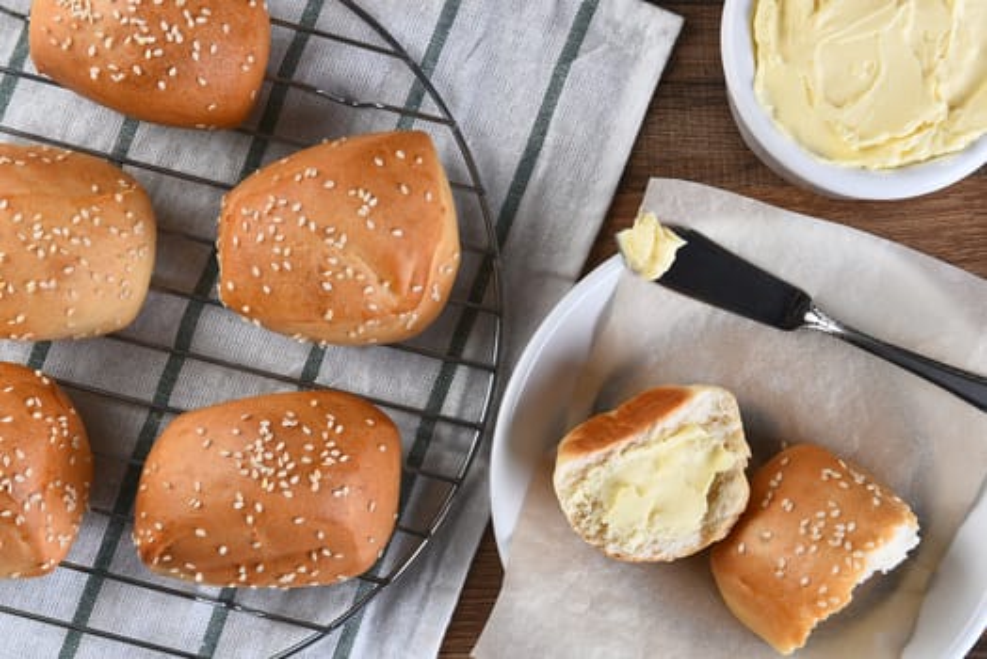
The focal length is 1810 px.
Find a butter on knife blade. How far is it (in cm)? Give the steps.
Pixel: (648, 245)
Opposite edges: (635, 219), (662, 273)
Apparent size = sqrt((662 - 635)^2 + (273 - 219)^2) = 60 px
True size: about 2.1 cm
Depth = focal length * true size / apparent size = 1810 * 2.1 / 60 = 63.4 cm
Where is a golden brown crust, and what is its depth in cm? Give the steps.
Pixel: (270, 492)
Opposite edges: (136, 518), (400, 466)
Apparent size = sqrt((400 - 136)^2 + (518 - 466)^2) = 269 px
True size: about 9.3 cm
Depth = focal length * true size / apparent size = 1810 * 9.3 / 269 = 62.6 cm
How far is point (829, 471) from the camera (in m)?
0.613
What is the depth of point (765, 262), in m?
0.625
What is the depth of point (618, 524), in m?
0.618
